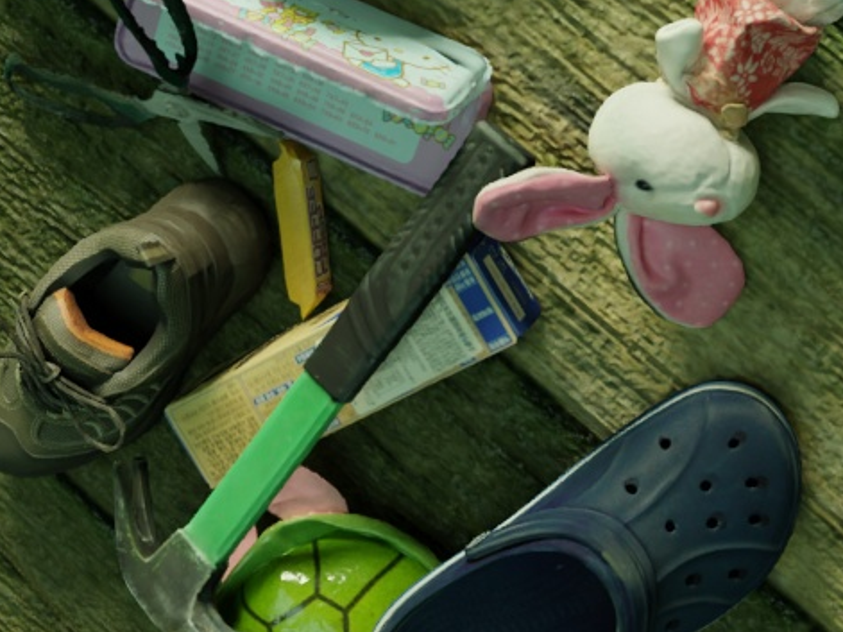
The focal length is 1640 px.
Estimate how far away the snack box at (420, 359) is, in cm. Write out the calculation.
Edges: (181, 444), (523, 276)
Real span ≈ 20.5 cm
Apparent span = √((523 - 181)² + (444 - 276)²) = 381 px
Depth = focal length · real span / apparent span = 1640 · 20.5 / 381 = 88.2 cm
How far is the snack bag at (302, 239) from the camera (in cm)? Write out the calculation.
Edges: (287, 138), (307, 319)
Real span ≈ 9.9 cm
Apparent span = √((307 - 287)² + (319 - 138)²) = 182 px
Depth = focal length · real span / apparent span = 1640 · 9.9 / 182 = 89.2 cm
